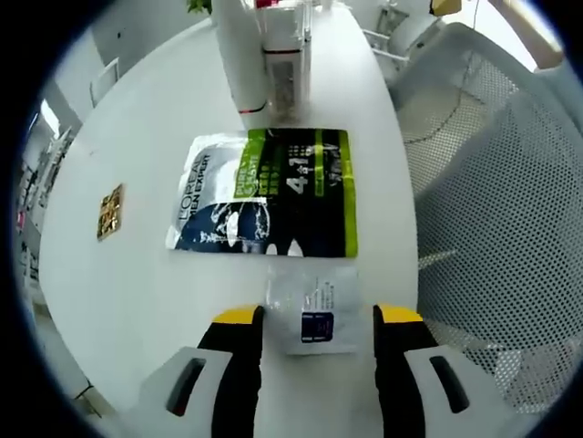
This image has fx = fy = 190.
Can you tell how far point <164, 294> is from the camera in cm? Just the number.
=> 12.0
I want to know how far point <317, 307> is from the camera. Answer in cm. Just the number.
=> 12.4
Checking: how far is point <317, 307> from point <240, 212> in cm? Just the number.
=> 9.0
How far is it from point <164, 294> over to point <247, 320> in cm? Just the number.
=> 9.8
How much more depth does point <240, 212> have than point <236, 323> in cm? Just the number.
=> 6.0
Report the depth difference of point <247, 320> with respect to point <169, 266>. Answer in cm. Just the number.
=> -4.2
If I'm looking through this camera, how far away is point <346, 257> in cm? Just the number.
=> 13.5
